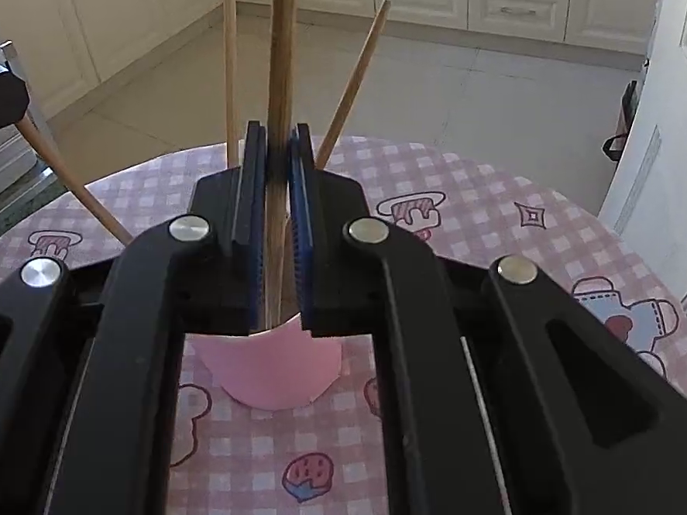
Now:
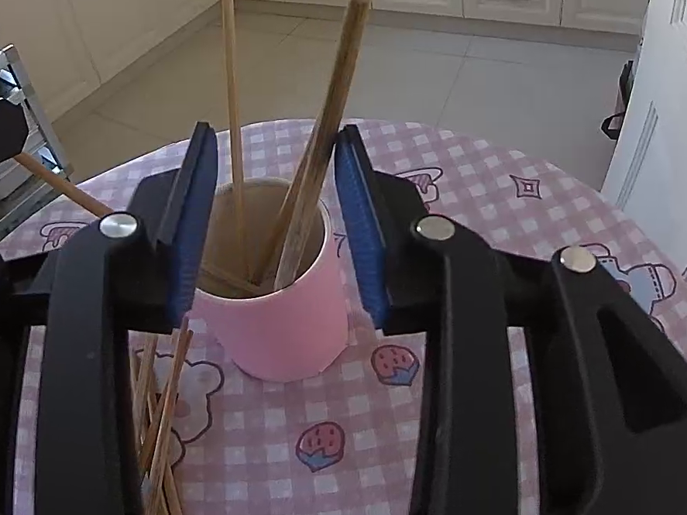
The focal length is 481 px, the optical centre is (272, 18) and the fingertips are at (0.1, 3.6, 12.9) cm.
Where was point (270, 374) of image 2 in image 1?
[259, 402]
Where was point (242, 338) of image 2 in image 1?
[233, 366]
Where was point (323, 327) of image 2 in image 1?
[316, 359]
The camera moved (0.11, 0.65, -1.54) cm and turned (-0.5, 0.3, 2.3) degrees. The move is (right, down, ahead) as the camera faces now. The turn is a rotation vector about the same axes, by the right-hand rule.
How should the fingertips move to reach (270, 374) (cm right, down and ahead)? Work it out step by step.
Match in image 1: (259, 402)
Lens distortion: too large to triangulate
Estimated depth ≈ 21.8 cm
Right of the camera ≈ -0.1 cm
Down from the camera ≈ 20.3 cm
From the fingertips = (right, down, depth) - fingertips = (-0.1, 20.3, 21.8) - (0.1, 3.6, 12.9) = (-0.2, 16.7, 8.9) cm
Between the fingers? no
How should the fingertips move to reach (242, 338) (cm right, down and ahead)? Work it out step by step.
Match in image 1: (233, 366)
Lens distortion: too large to triangulate
Estimated depth ≈ 19.7 cm
Right of the camera ≈ -1.5 cm
Down from the camera ≈ 15.7 cm
From the fingertips = (right, down, depth) - fingertips = (-1.5, 15.7, 19.7) - (0.1, 3.6, 12.9) = (-1.6, 12.1, 6.8) cm
Between the fingers? no
